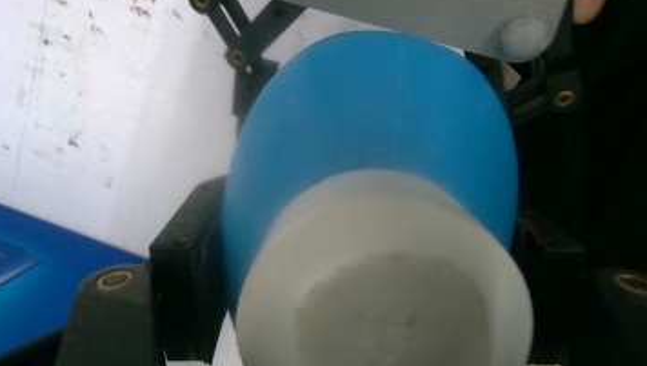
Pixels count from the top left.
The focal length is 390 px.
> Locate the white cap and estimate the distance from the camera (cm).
(x=382, y=305), 5.6 centimeters
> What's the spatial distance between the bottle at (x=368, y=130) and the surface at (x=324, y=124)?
Approximately 0.8 centimeters.
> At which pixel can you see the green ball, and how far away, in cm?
Not in frame.
